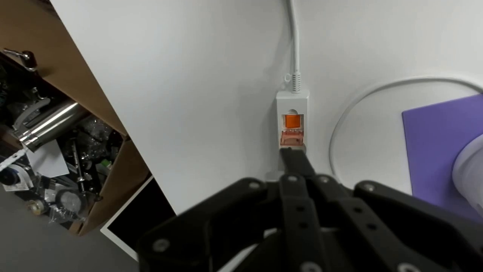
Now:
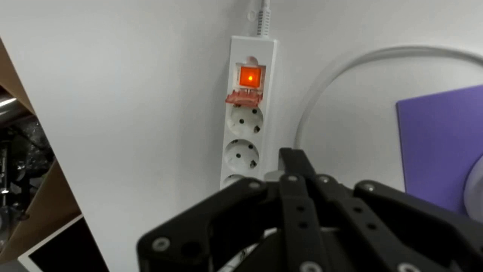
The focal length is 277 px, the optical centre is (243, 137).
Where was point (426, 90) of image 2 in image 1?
[424, 103]
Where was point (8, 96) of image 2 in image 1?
[72, 101]
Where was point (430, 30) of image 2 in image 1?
[427, 62]
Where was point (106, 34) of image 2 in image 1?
[179, 72]
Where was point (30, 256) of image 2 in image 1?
[109, 227]
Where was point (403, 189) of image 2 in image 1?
[407, 171]
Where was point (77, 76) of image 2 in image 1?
[158, 103]
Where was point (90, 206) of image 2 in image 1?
[173, 193]
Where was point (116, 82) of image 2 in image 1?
[189, 107]
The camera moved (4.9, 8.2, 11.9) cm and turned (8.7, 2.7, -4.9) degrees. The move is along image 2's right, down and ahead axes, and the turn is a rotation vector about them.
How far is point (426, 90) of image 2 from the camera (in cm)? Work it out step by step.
Match in image 1: (424, 103)
Lens distortion: small
Without the rotation = (424, 103) rotated by (-8.7, -2.7, 4.9) degrees = (406, 160)
Disparity in y = 160 - 90 = 70 px
Pixels from centre = 160 - 137 = 23 px
Depth = (focal length * move down - pixels from centre * move ahead) / disparity = (277 * 8.2 - 23 * 11.9) / 70 = (2271.4 - 273.7) / 70 = 1997.7 / 70 = 28.5 cm
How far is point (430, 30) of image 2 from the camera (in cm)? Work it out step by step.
Match in image 1: (427, 62)
Lens distortion: small
Without the rotation = (427, 62) rotated by (-8.7, -2.7, 4.9) degrees = (408, 122)
Disparity in y = 122 - 30 = 92 px
Pixels from centre = 122 - 137 = -15 px
Depth = (focal length * move down - pixels from centre * move ahead) / disparity = (277 * 8.2 - (-15) * 11.9) / 92 = (2271.4 - (-178.5)) / 92 = 2449.9 / 92 = 26.6 cm
